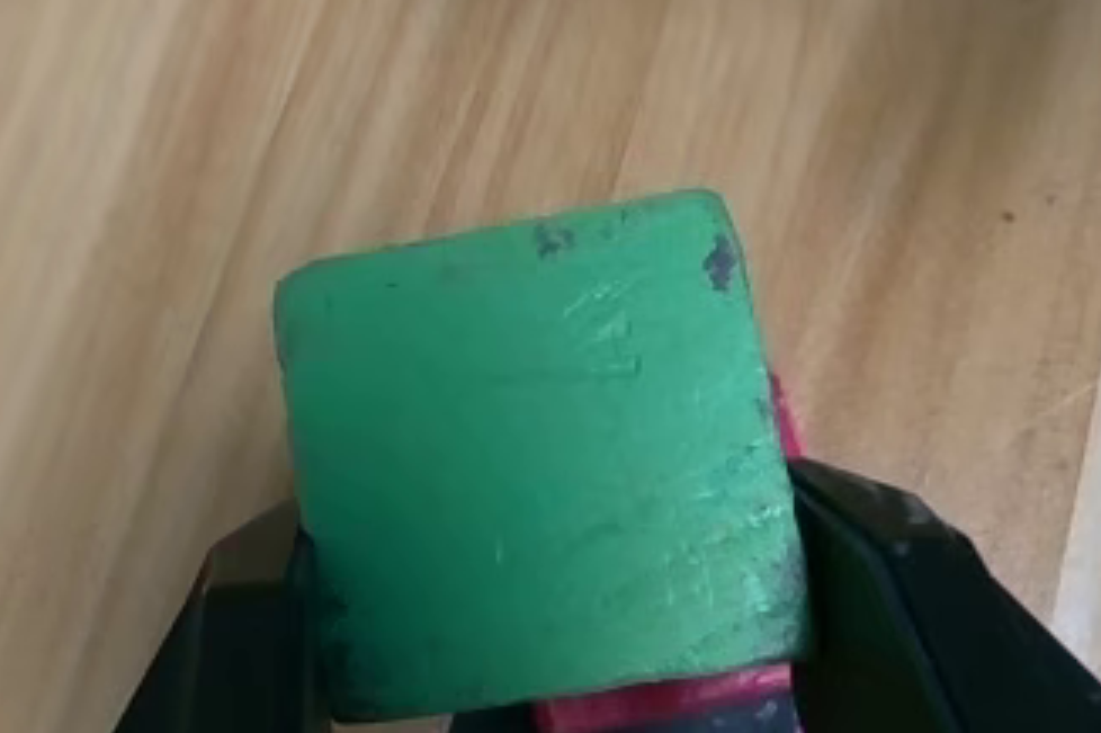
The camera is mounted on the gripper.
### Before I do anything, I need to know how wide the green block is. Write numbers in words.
four centimetres

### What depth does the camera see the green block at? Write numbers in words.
twelve centimetres

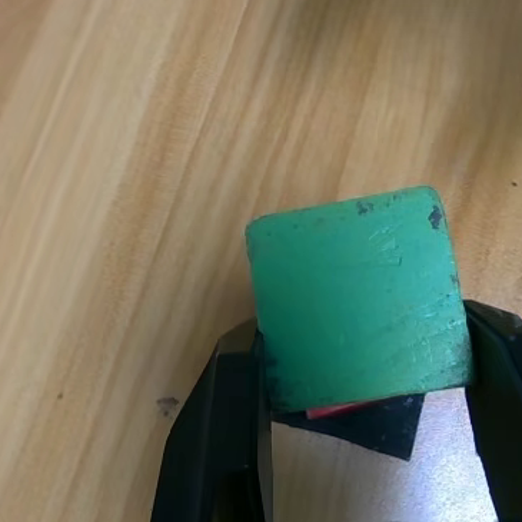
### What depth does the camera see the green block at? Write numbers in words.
twelve centimetres

